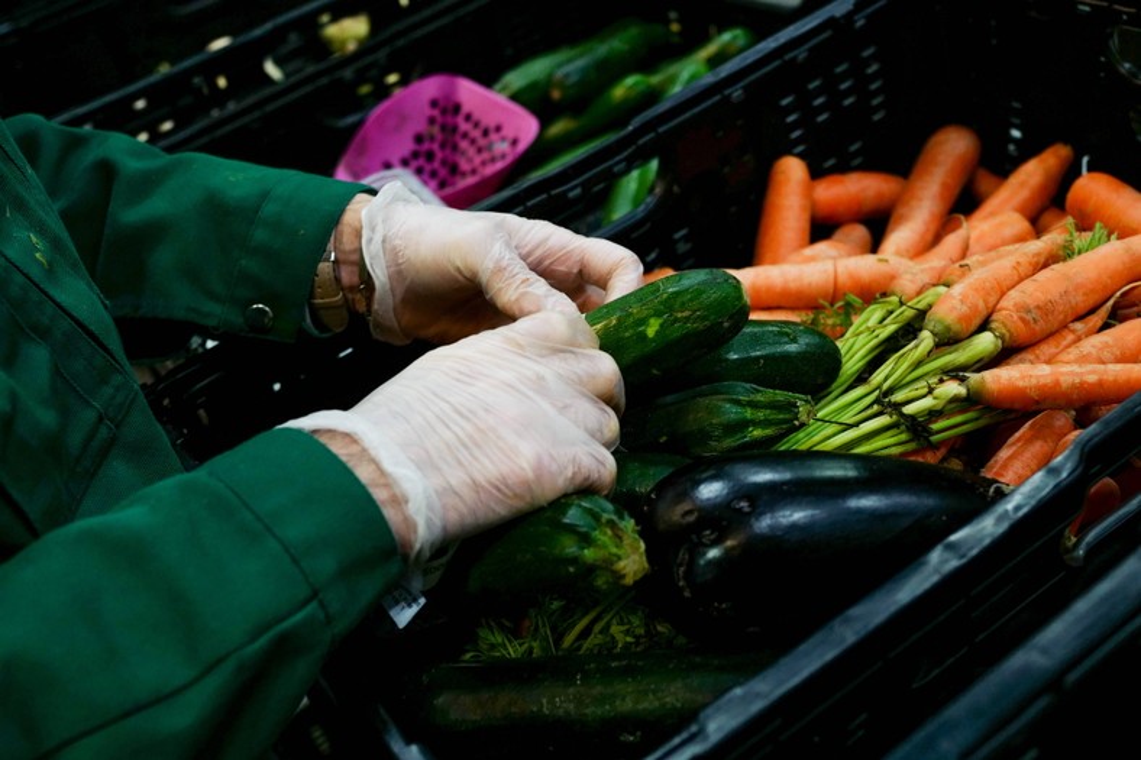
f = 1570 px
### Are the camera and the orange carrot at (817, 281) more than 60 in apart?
no

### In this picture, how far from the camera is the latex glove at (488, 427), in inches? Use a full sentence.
The distance between the lens and the latex glove at (488, 427) is 34.1 in.

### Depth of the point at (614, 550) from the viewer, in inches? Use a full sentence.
The scene depth at the point at (614, 550) is 33.4 in.

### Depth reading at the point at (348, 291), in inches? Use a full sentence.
The distance from the camera to the point at (348, 291) is 41.8 in.

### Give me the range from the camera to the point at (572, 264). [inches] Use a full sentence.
Judging by eye, the point at (572, 264) is 40.3 in from the camera.

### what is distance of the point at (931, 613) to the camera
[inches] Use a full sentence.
The image puts the point at (931, 613) at a depth of 31.8 in.

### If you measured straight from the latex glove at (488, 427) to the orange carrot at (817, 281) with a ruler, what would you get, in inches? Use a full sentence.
Measured point to point, the latex glove at (488, 427) and the orange carrot at (817, 281) are 15.2 in apart.

